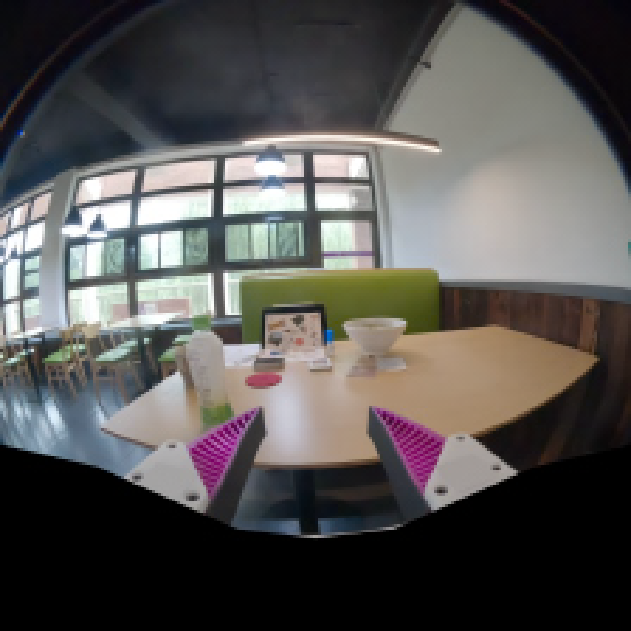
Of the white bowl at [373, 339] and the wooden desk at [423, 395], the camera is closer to the wooden desk.
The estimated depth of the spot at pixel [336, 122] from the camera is 2.7 metres.
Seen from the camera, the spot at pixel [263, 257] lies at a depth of 3.3 metres.
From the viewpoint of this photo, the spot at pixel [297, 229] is 3.3 metres away.
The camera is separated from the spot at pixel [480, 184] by 1.2 metres.
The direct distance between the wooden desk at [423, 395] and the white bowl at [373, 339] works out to 0.3 metres.
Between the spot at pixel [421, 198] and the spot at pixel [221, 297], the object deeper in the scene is the spot at pixel [221, 297].
